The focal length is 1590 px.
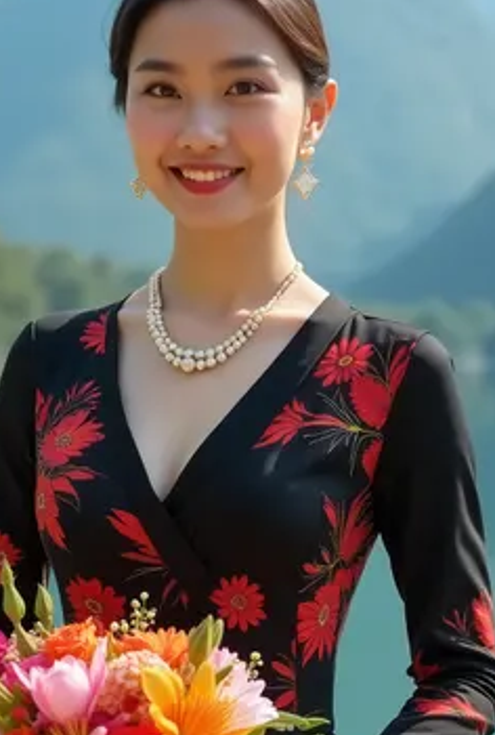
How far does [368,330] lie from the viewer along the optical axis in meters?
1.57

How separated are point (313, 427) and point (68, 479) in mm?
246

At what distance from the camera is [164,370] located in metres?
1.63

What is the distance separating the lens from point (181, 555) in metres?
1.47

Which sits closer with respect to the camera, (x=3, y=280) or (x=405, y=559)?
(x=405, y=559)

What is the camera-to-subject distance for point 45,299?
63.6m

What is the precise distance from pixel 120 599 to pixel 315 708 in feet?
0.73

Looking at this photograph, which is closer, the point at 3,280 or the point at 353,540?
the point at 353,540

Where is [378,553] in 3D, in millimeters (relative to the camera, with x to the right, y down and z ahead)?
(1236, 1748, 14899)

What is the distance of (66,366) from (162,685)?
55 cm

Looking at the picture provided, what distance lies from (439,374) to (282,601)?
0.87 ft

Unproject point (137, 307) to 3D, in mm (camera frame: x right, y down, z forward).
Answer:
(-118, -64, 1712)

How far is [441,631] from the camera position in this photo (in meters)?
1.49

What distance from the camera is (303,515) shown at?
148 cm

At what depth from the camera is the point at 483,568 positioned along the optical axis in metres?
1.53

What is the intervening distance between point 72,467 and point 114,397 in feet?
0.29

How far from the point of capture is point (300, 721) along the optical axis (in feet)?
4.32

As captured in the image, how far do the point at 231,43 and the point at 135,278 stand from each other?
2790 inches

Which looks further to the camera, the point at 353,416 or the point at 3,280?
the point at 3,280

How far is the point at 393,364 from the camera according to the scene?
1.54 meters

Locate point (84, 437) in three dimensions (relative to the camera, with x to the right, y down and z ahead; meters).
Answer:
(-0.16, 0.07, 1.57)
